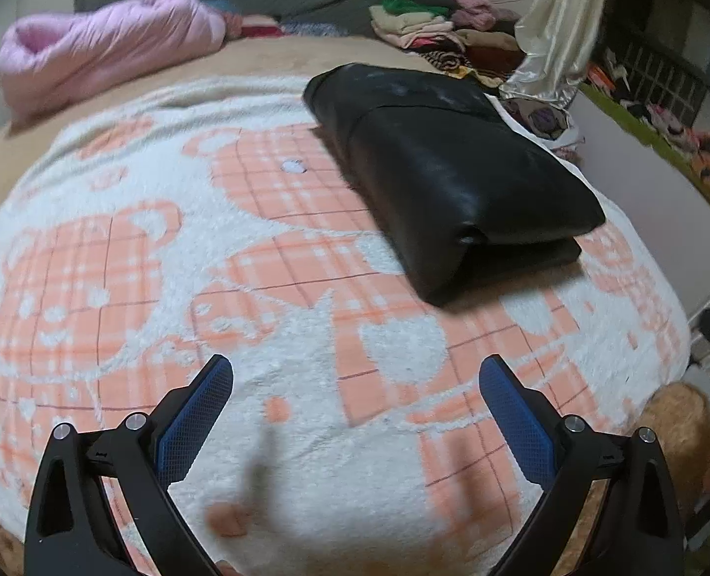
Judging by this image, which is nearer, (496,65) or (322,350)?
(322,350)

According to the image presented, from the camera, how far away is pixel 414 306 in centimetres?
21.7

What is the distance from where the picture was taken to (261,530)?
11.2 cm

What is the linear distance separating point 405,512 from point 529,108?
181.0 centimetres

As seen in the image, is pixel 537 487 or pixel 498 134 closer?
pixel 537 487

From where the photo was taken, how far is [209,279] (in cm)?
20.4

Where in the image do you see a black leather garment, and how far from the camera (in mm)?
(458, 173), 187 mm

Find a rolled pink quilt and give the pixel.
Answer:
(103,55)

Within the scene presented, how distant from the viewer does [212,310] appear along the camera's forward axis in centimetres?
18.8

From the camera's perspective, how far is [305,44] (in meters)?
1.00

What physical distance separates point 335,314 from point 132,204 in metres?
0.24

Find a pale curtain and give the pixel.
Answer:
[552, 45]

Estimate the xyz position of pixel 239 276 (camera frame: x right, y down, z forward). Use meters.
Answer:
(-0.084, -0.008, 0.210)

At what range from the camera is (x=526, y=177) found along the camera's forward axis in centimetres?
19.5

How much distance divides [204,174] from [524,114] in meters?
1.64

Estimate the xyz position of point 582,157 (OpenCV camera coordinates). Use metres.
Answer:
(1.401, -0.787, 1.347)

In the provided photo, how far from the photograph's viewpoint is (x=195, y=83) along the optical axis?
456 millimetres

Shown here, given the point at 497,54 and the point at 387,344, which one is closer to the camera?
the point at 387,344

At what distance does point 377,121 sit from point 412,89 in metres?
0.09

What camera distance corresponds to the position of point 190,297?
0.19 meters
